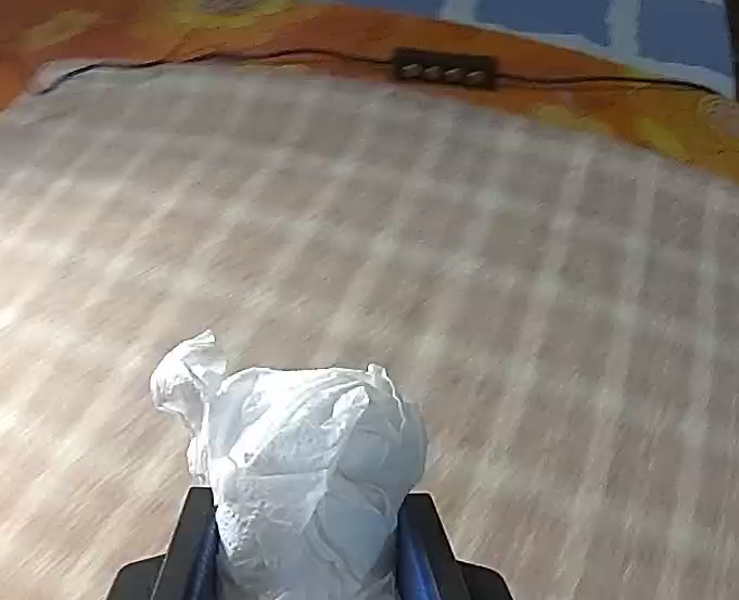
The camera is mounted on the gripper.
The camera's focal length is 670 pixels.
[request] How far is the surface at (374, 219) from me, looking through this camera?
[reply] 328 millimetres
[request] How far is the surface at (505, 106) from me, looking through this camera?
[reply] 405 millimetres
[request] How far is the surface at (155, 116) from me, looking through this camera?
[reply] 394 millimetres
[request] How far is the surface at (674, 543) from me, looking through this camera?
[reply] 223 millimetres
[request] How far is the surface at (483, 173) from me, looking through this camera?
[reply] 348 millimetres
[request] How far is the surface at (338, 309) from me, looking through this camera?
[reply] 294 millimetres
